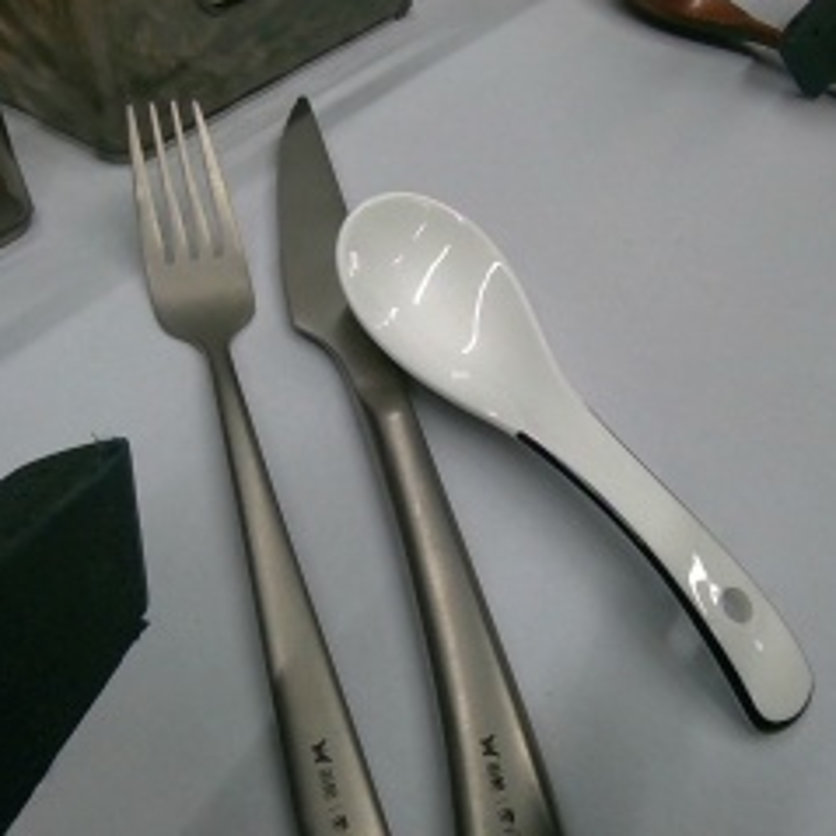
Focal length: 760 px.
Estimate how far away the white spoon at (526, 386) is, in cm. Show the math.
Real size ≈ 13.1 cm
Edges: (354, 212), (809, 671)
Size in pixels = √((809 − 354)² + (671 − 212)²) = 646 px
Depth = focal length × real size / size in pixels = 760 × 13.1 / 646 = 15.4 cm
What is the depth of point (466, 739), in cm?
12.0
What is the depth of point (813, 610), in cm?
14.8
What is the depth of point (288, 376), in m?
0.17
